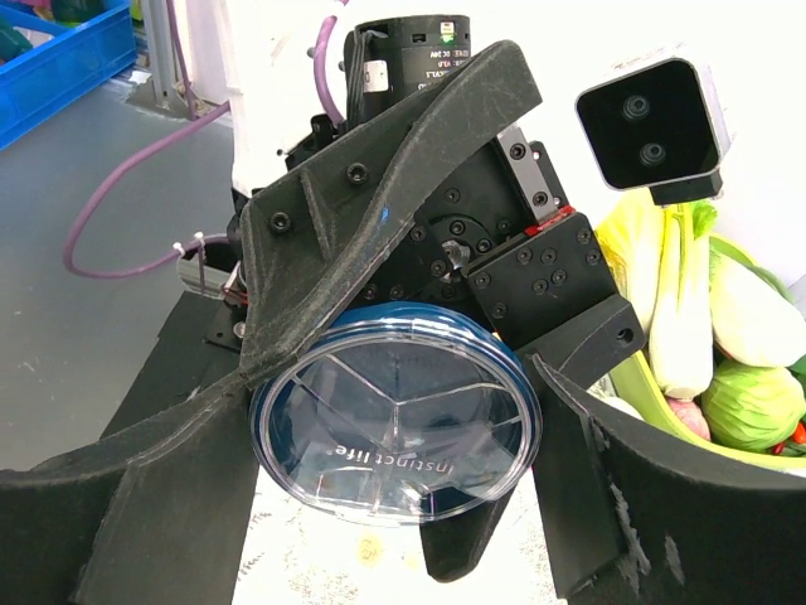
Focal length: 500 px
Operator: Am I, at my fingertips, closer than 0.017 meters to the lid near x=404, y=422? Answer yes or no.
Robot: no
